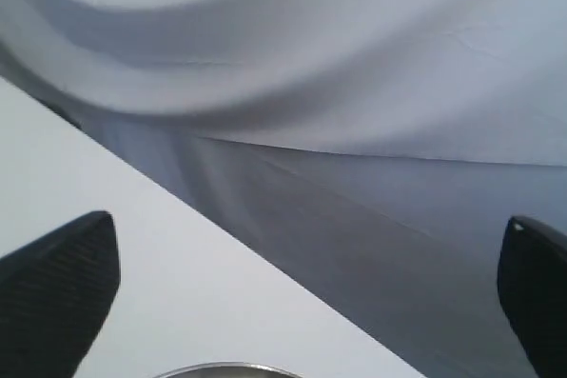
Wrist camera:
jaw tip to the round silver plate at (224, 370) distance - 30 centimeters
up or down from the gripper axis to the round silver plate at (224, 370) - down
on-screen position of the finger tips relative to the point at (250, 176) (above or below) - below
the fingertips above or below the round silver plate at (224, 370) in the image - above
